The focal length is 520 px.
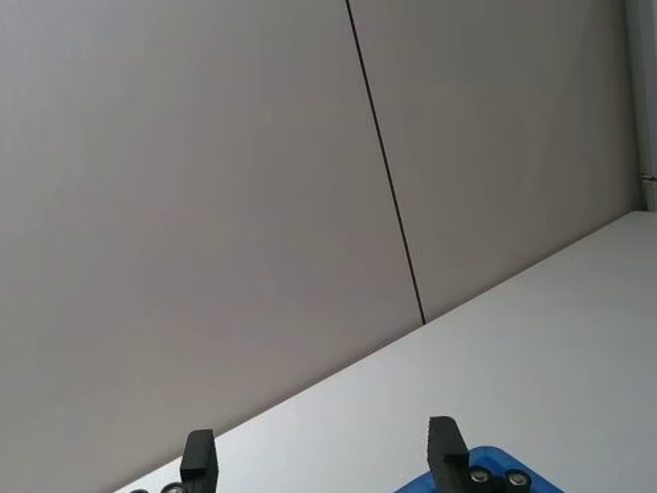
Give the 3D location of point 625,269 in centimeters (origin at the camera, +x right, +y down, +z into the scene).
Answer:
(36.7, 2.9, 66.7)

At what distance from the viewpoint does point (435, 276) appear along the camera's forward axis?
675 millimetres

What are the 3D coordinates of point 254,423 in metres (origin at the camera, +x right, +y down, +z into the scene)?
(-0.077, 0.185, 0.537)

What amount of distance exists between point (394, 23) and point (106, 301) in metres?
0.424

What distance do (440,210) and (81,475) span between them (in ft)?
1.628

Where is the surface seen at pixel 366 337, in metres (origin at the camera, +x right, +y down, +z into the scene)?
(0.045, 0.110, 0.634)

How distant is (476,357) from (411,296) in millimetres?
127

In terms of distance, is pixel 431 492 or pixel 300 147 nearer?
pixel 431 492

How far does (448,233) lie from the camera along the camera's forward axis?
0.675 m

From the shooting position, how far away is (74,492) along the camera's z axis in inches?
18.76

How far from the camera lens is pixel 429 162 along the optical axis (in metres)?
0.643

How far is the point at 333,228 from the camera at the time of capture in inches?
23.17

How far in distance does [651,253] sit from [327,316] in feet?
1.407

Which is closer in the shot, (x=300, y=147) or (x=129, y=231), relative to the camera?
(x=129, y=231)

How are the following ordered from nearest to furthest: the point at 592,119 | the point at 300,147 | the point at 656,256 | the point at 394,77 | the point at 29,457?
the point at 29,457 < the point at 300,147 < the point at 394,77 < the point at 656,256 < the point at 592,119

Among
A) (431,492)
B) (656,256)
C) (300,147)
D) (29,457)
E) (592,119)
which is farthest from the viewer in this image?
(592,119)

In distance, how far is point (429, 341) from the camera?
0.608 m

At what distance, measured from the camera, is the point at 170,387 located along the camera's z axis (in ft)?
1.687

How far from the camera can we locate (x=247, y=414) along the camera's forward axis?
1.843 ft

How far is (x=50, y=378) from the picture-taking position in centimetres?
45.4

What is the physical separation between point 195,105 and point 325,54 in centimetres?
15.3

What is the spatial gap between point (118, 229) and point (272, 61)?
0.739 ft

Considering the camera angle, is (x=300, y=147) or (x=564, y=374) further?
(x=300, y=147)
